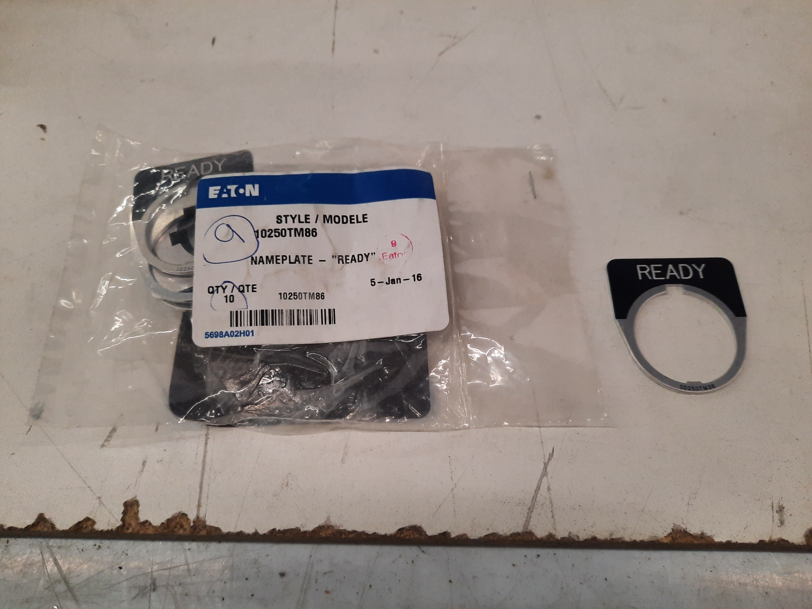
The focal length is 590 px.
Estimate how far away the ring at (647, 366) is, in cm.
17.5
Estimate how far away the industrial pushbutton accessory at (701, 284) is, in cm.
17.7
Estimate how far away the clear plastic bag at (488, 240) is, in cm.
18.3
